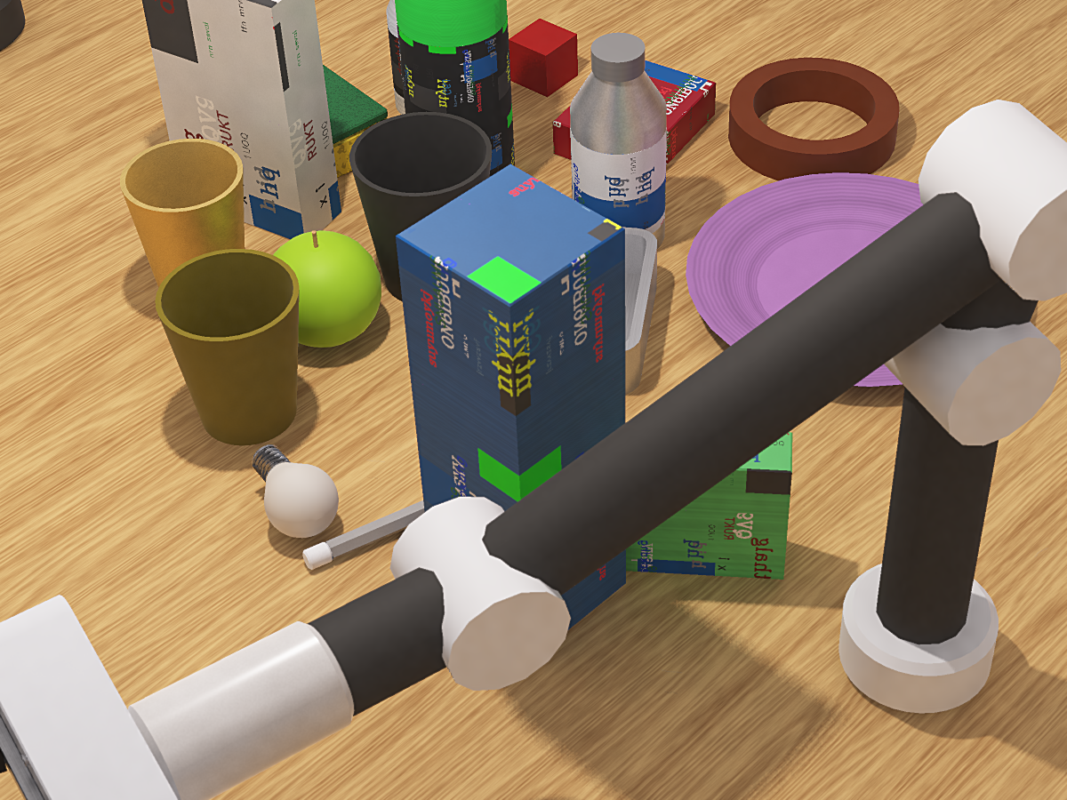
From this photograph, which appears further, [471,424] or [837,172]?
[837,172]

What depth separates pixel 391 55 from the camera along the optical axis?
4.086ft

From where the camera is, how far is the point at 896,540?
33.73 inches

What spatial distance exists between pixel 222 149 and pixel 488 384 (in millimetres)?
344

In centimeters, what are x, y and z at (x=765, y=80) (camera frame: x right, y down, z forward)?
(14.7, -20.3, 124.2)

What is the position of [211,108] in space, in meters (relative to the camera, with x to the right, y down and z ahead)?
(-0.188, -0.170, 1.141)

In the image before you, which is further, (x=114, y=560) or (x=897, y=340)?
(x=114, y=560)

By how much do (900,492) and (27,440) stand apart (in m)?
0.48

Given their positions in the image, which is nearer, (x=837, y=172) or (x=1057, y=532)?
(x=1057, y=532)

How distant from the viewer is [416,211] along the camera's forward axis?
106.8 cm

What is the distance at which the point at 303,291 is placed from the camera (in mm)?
1063

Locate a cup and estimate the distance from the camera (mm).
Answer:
[184, 187], 1123 mm

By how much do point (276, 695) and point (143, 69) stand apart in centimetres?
68.6

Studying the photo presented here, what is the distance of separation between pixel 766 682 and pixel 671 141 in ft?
1.36

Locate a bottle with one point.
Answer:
(620, 138)

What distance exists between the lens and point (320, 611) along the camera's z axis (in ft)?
3.16

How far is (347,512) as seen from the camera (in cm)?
101.1

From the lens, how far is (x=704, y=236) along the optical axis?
1144 mm

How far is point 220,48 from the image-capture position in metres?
1.10
